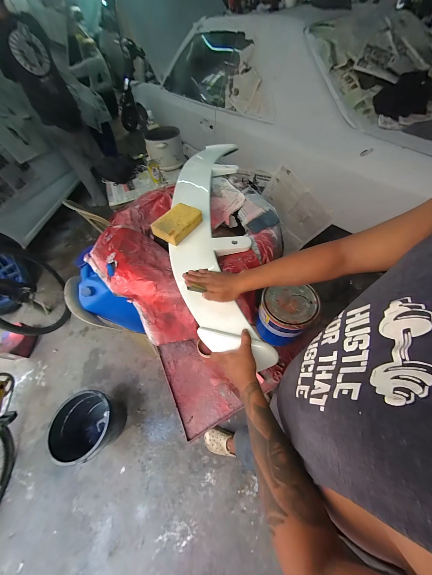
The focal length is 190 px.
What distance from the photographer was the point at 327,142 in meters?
1.125

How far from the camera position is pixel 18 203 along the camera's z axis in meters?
1.681

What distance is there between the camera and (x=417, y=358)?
0.516ft

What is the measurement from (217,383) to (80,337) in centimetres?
145.2

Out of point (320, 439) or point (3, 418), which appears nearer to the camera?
point (320, 439)

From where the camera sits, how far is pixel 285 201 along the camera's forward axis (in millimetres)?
1396

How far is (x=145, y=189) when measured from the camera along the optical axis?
1.270 m

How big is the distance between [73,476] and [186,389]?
1.050m

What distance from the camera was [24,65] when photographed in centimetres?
149.8

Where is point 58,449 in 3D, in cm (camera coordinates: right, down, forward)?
(-74.4, 76.7, 89.6)

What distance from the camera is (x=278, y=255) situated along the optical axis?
0.800 m

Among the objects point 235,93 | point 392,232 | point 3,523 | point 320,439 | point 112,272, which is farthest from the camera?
point 235,93

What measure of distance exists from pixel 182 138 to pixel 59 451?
2993 millimetres

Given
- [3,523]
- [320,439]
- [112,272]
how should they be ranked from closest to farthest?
[320,439], [112,272], [3,523]

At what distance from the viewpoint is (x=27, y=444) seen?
1130mm

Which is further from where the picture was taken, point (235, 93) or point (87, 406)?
point (235, 93)

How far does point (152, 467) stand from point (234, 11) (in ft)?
10.580

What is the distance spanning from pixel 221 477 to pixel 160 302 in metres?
1.079

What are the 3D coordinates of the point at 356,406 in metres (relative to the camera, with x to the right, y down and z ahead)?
(0.128, 0.109, 0.173)

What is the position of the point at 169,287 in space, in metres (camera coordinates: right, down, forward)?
(-0.142, 0.001, 0.581)

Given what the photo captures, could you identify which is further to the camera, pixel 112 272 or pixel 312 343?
pixel 112 272

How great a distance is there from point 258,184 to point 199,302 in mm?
1424

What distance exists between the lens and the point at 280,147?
49.99 inches
